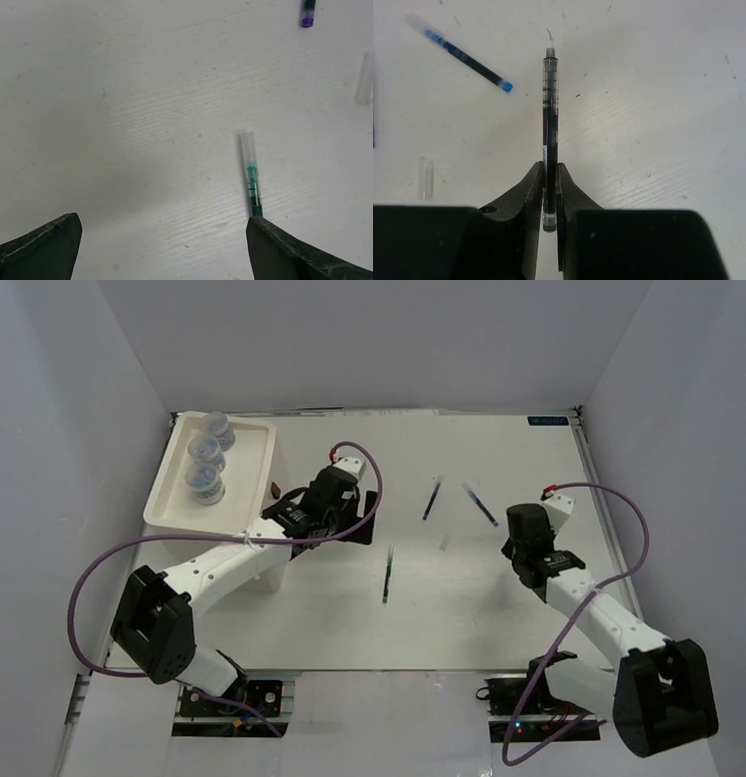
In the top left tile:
How far to the left or right of where the gripper is pointing is the green pen at <250, 180>?
(A) 2.9 inches left
(B) 2.9 inches right
-> (B) 2.9 inches right
How far must the jaws travel forward to reach the level of the green pen at <250, 180>?
(A) 3.9 inches
(B) 7.6 inches
-> (A) 3.9 inches
